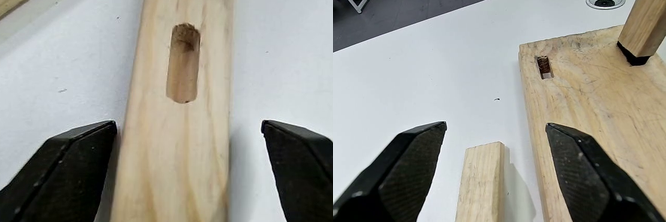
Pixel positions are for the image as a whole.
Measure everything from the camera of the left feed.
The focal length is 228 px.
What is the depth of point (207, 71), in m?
0.09
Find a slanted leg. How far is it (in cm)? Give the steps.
Pixel: (182, 107)
Edges: (128, 98), (229, 100)
Apparent size = √((229 - 128)² + (100 - 98)²) = 101 px
Physical size ≈ 3.6 cm
Distance from the camera = focal length · physical size / apparent size = 228 · 3.6 / 101 = 8.1 cm
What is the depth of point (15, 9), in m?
0.11
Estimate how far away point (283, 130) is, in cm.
8.3
